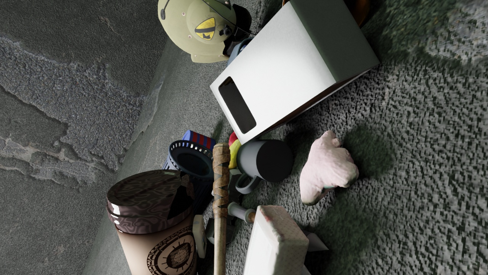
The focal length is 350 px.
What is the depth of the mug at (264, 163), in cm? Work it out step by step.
Opposite edges: (236, 164), (293, 164)
Actual size across the view ≈ 9.8 cm
Size in the image = 293 - 236 = 57 px
Distance from the camera = focal length * actual size / size in the image = 350 * 9.8 / 57 = 60.2 cm
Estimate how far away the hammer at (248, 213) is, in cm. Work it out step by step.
Opposite edges: (230, 169), (327, 250)
Actual size across the view ≈ 20.9 cm
Size in the image = sqrt((327 - 230)^2 + (250 - 169)^2) = 126 px
Distance from the camera = focal length * actual size / size in the image = 350 * 20.9 / 126 = 58.1 cm
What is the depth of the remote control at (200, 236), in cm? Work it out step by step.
Opposite edges: (196, 214), (202, 258)
Actual size across the view ≈ 9.1 cm
Size in the image = sqrt((202 - 196)^2 + (258 - 214)^2) = 44 px
Distance from the camera = focal length * actual size / size in the image = 350 * 9.1 / 44 = 72.4 cm
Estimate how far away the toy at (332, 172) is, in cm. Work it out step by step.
Opposite edges: (300, 198), (357, 167)
Actual size across the view ≈ 8.7 cm
Size in the image = sqrt((357 - 300)^2 + (198 - 167)^2) = 65 px
Distance from the camera = focal length * actual size / size in the image = 350 * 8.7 / 65 = 46.8 cm
